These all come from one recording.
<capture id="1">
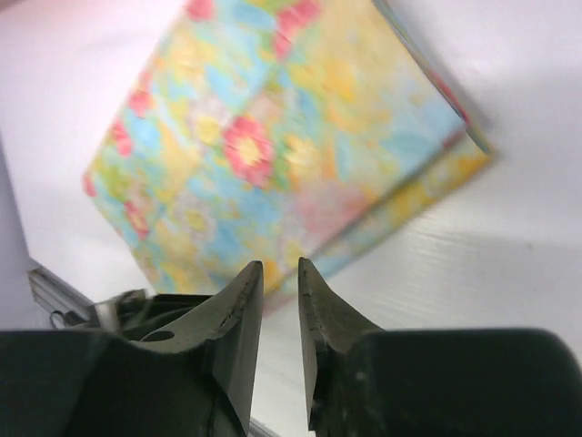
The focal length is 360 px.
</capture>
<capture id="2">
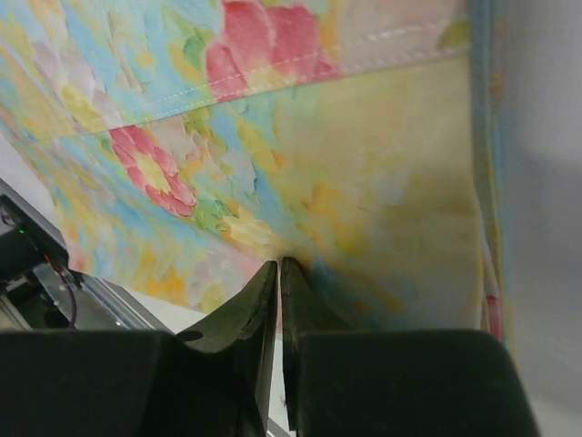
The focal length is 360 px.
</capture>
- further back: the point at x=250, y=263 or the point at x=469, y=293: point at x=250, y=263
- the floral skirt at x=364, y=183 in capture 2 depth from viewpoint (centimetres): 9.7
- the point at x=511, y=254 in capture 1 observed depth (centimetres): 17.5
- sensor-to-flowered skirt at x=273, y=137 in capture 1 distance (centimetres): 24.3
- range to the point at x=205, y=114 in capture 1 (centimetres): 27.9
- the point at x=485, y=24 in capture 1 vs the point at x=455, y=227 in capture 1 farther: point at x=455, y=227 in capture 1
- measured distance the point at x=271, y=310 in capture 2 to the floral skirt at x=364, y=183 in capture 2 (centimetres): 4.2
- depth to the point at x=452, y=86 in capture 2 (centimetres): 7.3
